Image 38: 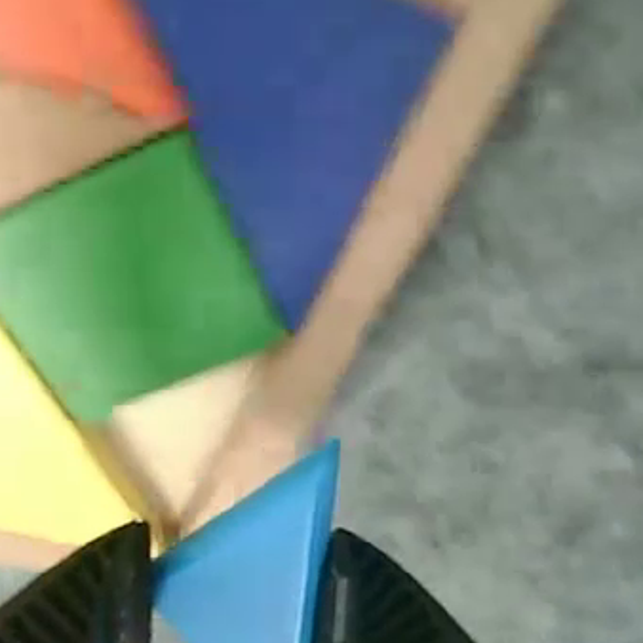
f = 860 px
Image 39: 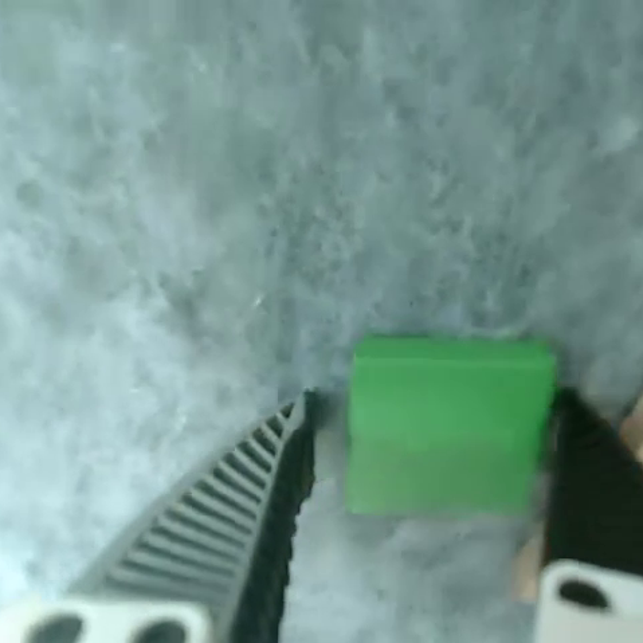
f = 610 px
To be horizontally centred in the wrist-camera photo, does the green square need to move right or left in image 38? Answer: right
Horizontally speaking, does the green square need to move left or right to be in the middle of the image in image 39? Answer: left
